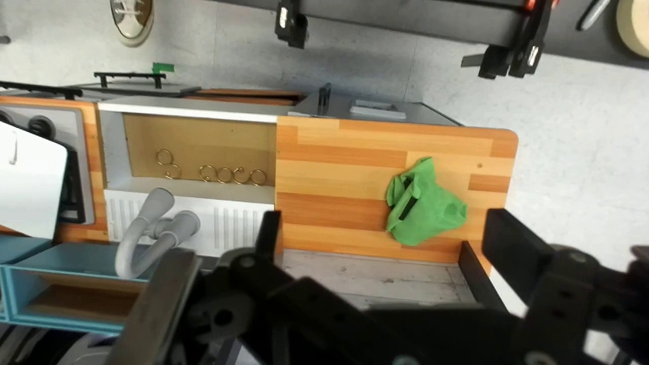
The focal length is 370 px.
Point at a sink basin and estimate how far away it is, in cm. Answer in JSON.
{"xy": [202, 147], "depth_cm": 76.0}
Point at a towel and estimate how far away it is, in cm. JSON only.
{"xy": [431, 212], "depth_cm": 64.3}
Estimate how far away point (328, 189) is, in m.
0.67
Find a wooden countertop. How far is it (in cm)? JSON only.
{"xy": [334, 182], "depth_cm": 66.0}
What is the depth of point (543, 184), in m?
1.28
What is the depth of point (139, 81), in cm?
120.0
